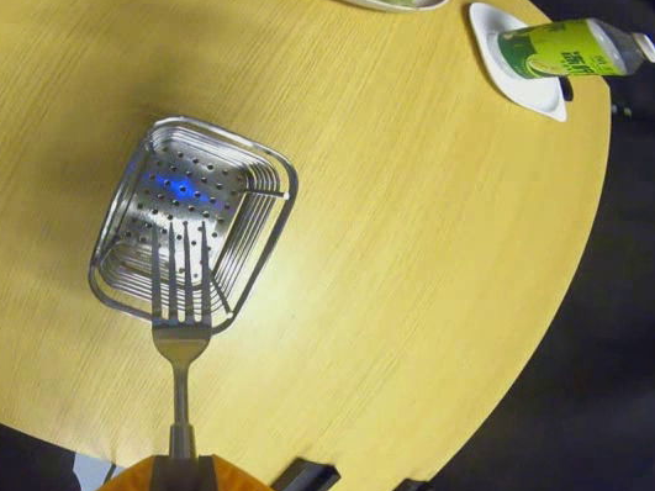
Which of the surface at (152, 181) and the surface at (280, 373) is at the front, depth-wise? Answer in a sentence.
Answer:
Checking the surface at (152, 181) against the surface at (280, 373), the one with less depth is the surface at (152, 181).
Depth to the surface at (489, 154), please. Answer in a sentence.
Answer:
The camera depth at the surface at (489, 154) is 34.8 cm.
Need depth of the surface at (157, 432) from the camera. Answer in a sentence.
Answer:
The depth of the surface at (157, 432) is 25.9 cm.
